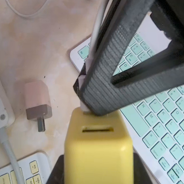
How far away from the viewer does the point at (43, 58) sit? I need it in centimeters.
It's 30.1cm away.

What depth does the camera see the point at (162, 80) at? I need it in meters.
Close to 0.084m.

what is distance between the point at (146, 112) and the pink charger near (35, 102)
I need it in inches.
About 6.2in, straight-line.

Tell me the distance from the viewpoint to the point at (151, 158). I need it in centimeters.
The camera is 27.2cm from the point at (151, 158).

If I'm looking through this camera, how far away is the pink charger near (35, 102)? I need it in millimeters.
Looks like 249mm.

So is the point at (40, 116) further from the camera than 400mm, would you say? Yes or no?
no

